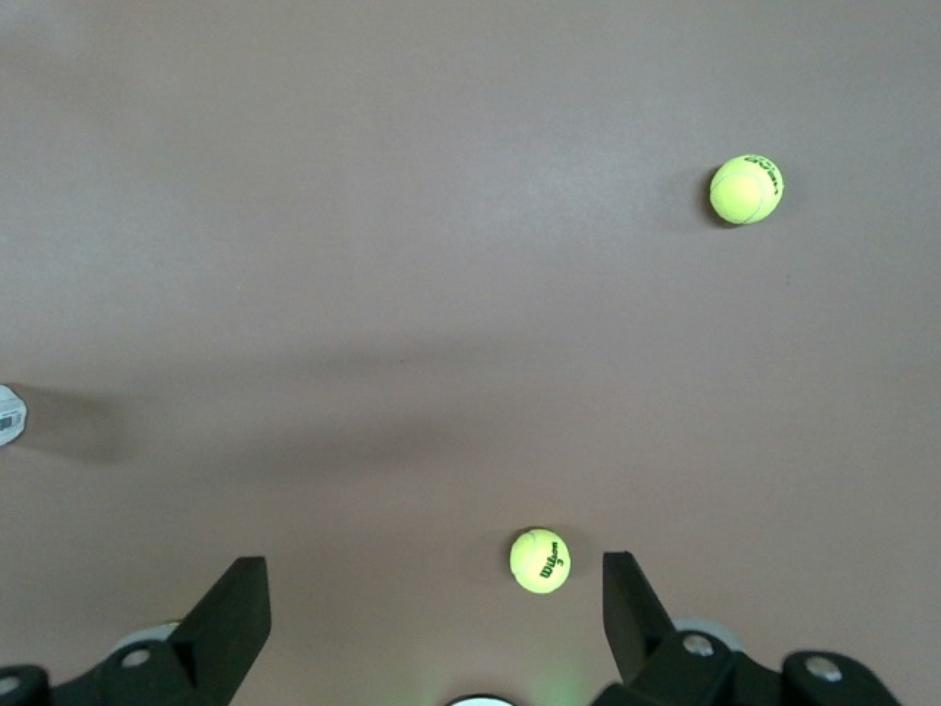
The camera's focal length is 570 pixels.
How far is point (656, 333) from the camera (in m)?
0.63
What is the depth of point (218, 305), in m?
0.64
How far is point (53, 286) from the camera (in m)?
0.64
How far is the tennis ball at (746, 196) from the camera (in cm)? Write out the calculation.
Actual span ≈ 6.4 cm
Endpoints: (746, 155), (746, 222)
Apparent span = 222 - 155 = 67 px
Distance = focal length × actual span / apparent span = 570 × 6.4 / 67 = 54.4 cm
